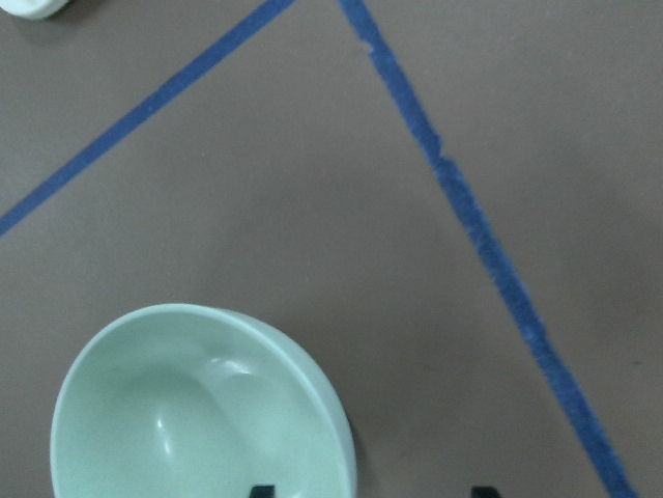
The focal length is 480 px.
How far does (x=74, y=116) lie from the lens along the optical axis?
26.7cm

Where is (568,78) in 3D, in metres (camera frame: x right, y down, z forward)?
(0.092, -0.066, 0.187)

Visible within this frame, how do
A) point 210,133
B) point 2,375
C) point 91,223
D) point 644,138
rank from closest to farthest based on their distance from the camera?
point 644,138 < point 210,133 < point 91,223 < point 2,375

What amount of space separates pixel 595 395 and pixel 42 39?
0.333m

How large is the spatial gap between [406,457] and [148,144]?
19.9cm

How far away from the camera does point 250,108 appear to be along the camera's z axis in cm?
23.2

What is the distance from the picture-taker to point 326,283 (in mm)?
220

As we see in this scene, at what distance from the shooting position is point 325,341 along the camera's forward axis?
0.724 ft

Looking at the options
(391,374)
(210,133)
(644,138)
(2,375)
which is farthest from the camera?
(2,375)

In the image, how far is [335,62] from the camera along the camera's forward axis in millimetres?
217

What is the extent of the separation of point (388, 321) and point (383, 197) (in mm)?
54

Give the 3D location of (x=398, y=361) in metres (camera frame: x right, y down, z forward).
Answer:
(0.029, 0.050, 0.210)

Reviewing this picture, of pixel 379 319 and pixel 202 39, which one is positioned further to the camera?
pixel 202 39

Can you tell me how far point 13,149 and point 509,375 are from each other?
0.971 ft

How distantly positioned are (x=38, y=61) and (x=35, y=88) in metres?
0.015

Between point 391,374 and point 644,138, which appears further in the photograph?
point 391,374

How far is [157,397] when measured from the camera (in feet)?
0.768

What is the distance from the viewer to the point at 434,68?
0.203 metres

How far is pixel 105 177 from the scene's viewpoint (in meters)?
0.261

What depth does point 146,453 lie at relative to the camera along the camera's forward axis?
0.235m

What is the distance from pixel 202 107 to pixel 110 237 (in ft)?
0.287

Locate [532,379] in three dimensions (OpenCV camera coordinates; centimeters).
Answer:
(8.0, 5.3, 19.2)
